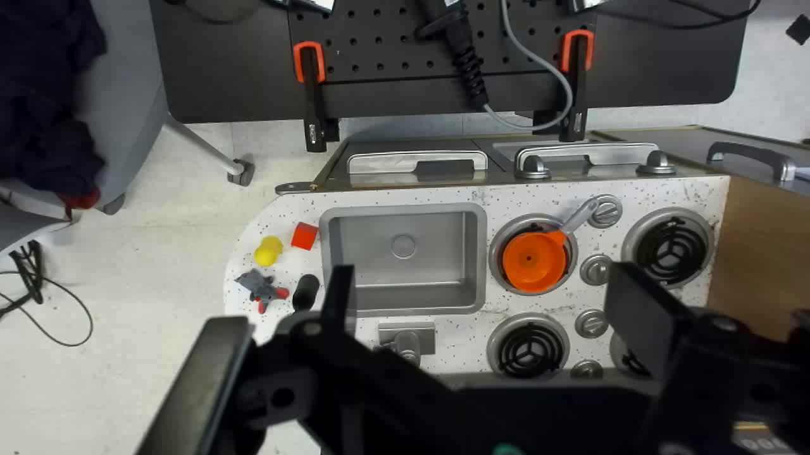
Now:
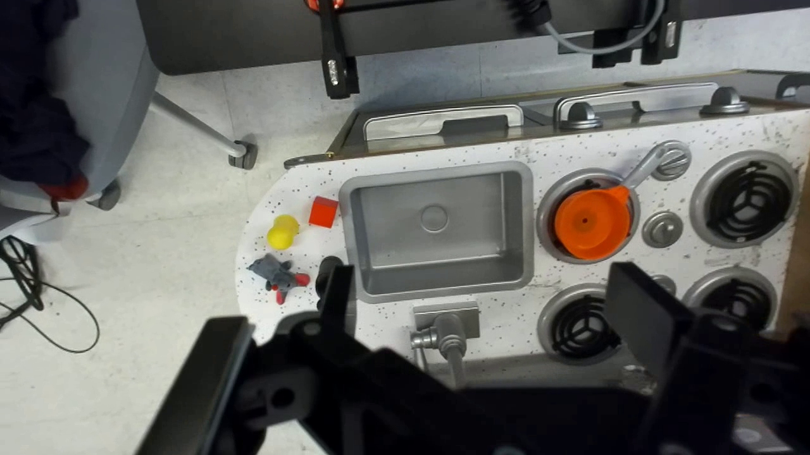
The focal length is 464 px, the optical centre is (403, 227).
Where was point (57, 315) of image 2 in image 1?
[54, 309]
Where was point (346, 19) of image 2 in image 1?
[327, 89]
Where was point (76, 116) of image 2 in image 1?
[95, 136]
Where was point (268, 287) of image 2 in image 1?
[252, 298]
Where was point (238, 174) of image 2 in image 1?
[235, 189]
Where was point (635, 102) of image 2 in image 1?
[586, 156]
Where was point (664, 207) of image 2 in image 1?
[599, 251]
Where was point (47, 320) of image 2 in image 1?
[45, 313]
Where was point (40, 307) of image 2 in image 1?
[40, 301]
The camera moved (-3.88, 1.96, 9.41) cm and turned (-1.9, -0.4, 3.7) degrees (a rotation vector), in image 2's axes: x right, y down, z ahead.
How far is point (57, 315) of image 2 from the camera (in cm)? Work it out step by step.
Match in image 1: (54, 309)
Lens distortion: small
Without the rotation = (54, 309) rotated by (1.9, 0.4, -3.7) degrees = (67, 315)
Parallax in x = 67 − 57 = 10 px
Pixels from centre = 67 − 403 = -336 px
Depth = (focal length × move right − pixels from centre × move ahead) / parallax = (464 × (-3.88) − (-336) × 9.41) / 10 = (-1800.32 − (-3161.76)) / 10 = 1361.44 / 10 = 136.1 cm
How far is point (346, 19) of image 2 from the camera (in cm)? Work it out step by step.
Match in image 1: (327, 89)
Lens distortion: small
Without the rotation = (327, 89) rotated by (1.9, 0.4, -3.7) degrees = (320, 77)
Parallax in y = 77 − 19 = 58 px
Pixels from centre = 77 − 227 = -150 px
Depth = (focal length × move down − pixels from centre × move ahead) / parallax = (464 × 1.96 − (-150) × 9.41) / 58 = (909.44 − (-1411.5)) / 58 = 2320.94 / 58 = 40.0 cm
